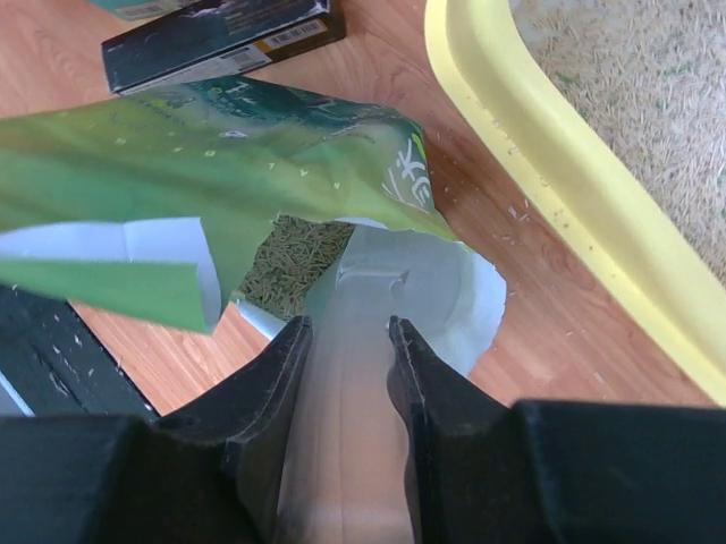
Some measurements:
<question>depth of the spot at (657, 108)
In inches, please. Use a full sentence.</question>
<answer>From the viewpoint of this photo, the spot at (657, 108) is 12.6 in away.</answer>
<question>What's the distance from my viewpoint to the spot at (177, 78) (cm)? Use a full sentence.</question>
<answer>The spot at (177, 78) appears at a camera distance of 37.2 cm.</answer>
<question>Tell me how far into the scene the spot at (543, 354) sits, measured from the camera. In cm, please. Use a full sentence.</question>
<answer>Along the camera's viewing axis, the spot at (543, 354) is 36.5 cm out.</answer>
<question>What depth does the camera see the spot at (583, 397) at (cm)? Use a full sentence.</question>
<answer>Relative to the camera, the spot at (583, 397) sits at a depth of 36.2 cm.</answer>
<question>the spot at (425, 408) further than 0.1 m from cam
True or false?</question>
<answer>false</answer>
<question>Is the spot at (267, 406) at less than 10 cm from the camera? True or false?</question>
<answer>true</answer>
